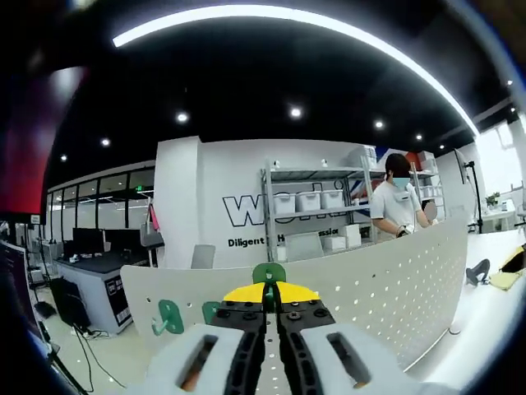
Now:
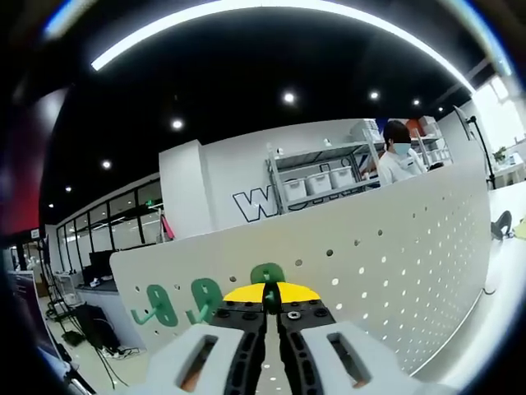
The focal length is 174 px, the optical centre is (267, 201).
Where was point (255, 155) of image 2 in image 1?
[250, 163]
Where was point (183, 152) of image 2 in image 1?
[182, 146]
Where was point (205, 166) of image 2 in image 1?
[201, 164]
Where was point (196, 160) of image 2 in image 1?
[194, 156]
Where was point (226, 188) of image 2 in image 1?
[217, 190]
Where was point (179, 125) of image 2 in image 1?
[183, 119]
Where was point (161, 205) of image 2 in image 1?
[150, 193]
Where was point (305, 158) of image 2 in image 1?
[300, 174]
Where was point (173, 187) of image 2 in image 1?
[166, 178]
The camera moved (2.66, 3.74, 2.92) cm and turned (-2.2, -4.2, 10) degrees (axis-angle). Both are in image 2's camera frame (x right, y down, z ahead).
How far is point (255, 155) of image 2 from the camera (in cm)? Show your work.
Same point in image 1: (250, 163)
Lens distortion: small
Without the rotation = (250, 163) rotated by (2.2, 4.2, -10) degrees = (256, 159)
Shift in y = 159 - 155 = 4 px, too small to triangulate
Depth by eye ≈ 270.5 cm
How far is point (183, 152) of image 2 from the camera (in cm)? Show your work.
Same point in image 1: (182, 146)
Lens distortion: too large to triangulate
Depth by eye ≈ 237.4 cm
